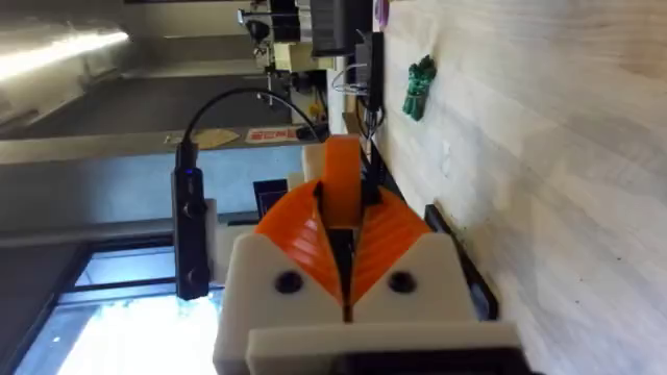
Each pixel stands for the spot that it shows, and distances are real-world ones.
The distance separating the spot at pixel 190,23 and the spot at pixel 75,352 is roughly 18.3 feet.
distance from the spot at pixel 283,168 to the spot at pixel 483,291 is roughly 11.8 feet
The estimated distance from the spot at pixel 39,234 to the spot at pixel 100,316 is 3.2 feet.
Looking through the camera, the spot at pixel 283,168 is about 12.9 feet away.
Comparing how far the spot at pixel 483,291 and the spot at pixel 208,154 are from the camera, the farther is the spot at pixel 208,154.
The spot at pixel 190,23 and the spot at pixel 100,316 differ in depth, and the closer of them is the spot at pixel 100,316.
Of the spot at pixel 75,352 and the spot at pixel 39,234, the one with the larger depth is the spot at pixel 39,234.
